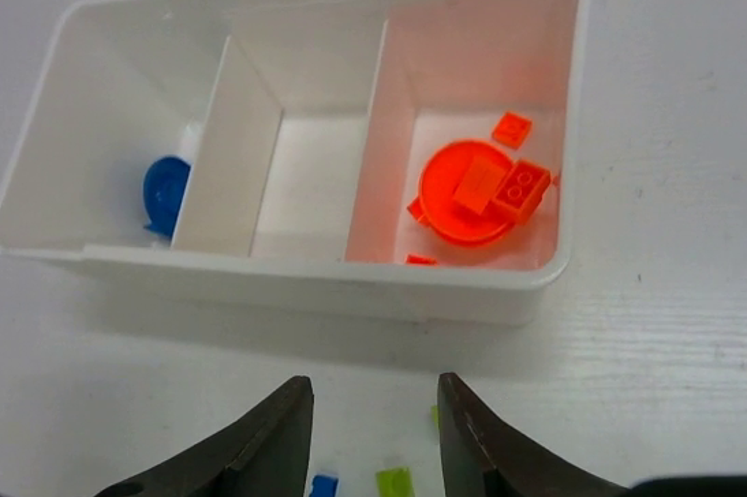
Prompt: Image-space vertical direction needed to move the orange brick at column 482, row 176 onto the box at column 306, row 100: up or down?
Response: up

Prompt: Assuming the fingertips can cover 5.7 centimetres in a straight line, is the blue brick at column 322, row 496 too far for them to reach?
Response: Yes.

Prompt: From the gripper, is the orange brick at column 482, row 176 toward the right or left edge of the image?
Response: right

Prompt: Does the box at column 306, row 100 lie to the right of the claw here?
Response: No.

